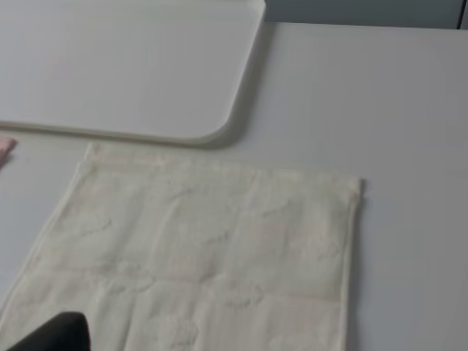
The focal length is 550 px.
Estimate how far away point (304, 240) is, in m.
0.450
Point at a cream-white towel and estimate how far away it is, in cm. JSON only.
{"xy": [206, 277], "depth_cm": 42.8}
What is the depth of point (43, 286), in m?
0.425
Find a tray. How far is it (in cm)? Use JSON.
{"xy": [133, 55], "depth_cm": 62.1}
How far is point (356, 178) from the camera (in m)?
0.496
